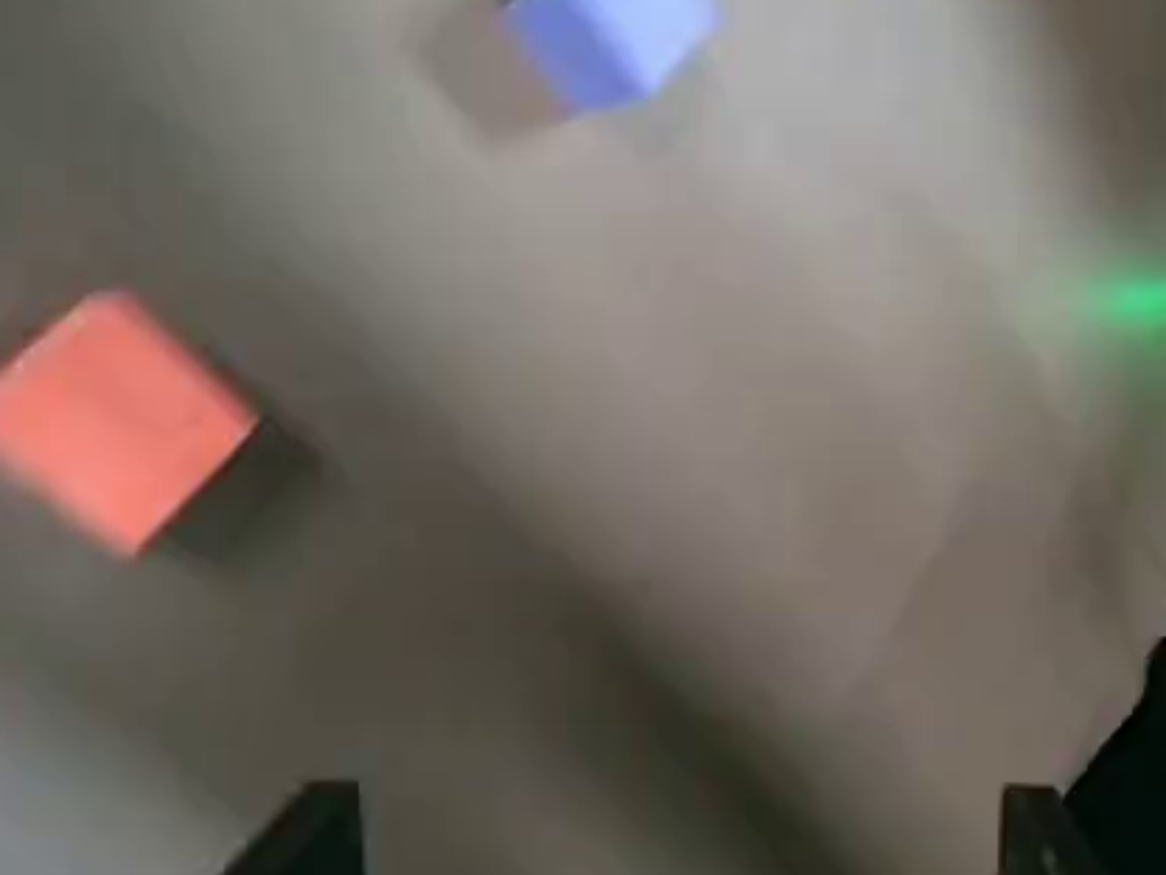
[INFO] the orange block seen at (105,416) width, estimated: 6.9 centimeters
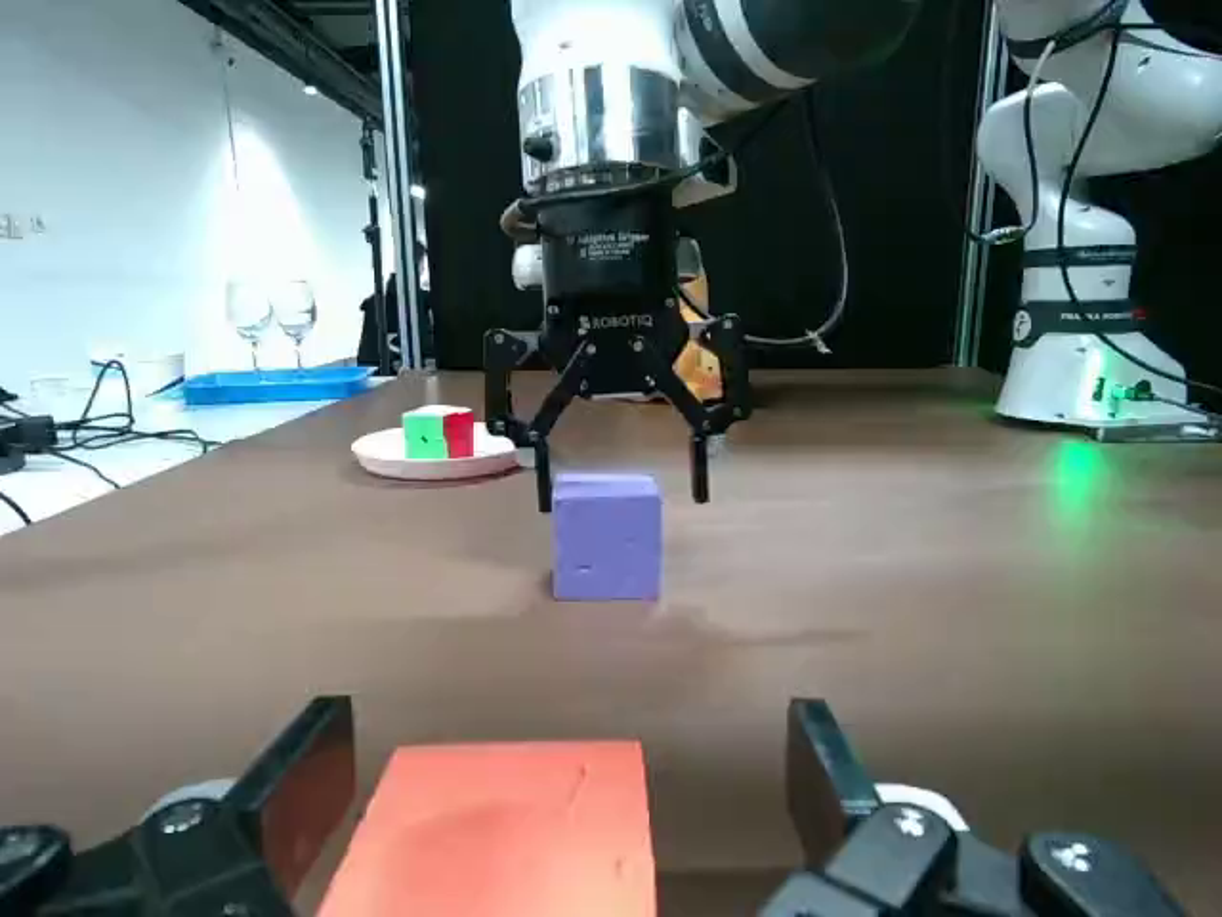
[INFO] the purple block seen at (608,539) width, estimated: 6.1 centimeters
